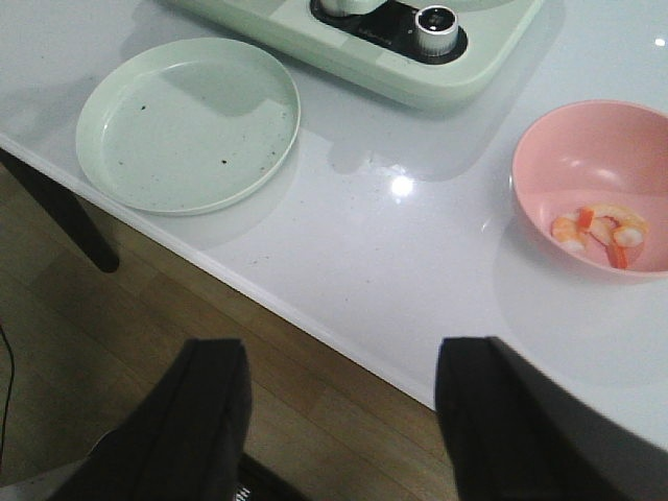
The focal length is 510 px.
Where along the depth axis is the spot at pixel (459, 262), counting from the camera, in cm? 37.3 cm
Where along the depth axis is the spot at pixel (80, 281), counting from the camera, in cm? 125.8 cm
Where along the depth axis is the spot at pixel (529, 313), counting from the camera, in cm? 35.2 cm
